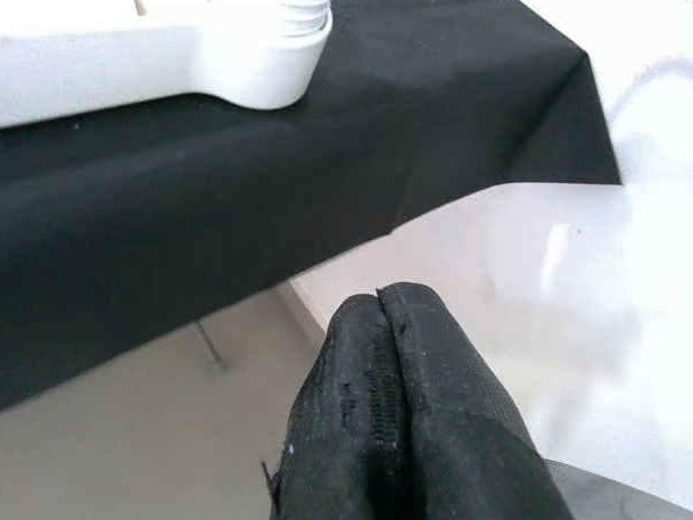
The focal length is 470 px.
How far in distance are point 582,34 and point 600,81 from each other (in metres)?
0.038

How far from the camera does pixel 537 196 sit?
17.11 inches

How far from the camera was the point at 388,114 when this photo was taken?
0.268 meters

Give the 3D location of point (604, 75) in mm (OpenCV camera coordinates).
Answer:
(196, -140, 346)

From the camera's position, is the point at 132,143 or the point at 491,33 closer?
the point at 132,143

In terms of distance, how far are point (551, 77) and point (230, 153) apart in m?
0.269

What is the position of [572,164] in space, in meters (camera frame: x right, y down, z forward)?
(0.194, -0.082, 0.392)

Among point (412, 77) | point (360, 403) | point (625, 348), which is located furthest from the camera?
point (625, 348)

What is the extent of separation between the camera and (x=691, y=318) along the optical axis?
382mm

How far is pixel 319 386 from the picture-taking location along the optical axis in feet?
0.222

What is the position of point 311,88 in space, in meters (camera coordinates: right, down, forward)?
(-0.019, -0.093, 0.250)

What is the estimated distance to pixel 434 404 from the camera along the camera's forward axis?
0.201ft

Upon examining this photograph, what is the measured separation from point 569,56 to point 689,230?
16.2 centimetres

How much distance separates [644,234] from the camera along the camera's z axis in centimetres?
37.3

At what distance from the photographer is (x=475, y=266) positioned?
530mm

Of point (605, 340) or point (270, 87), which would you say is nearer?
point (270, 87)

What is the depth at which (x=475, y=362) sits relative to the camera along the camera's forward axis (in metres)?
0.069

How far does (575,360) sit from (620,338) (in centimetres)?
6.4

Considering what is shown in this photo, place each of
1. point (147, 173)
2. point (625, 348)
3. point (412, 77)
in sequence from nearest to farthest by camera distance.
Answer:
point (147, 173) < point (412, 77) < point (625, 348)

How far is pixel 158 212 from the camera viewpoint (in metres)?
0.204

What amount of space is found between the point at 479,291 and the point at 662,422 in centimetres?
21.9

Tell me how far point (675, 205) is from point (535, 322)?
0.197m

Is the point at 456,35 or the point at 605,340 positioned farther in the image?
the point at 605,340
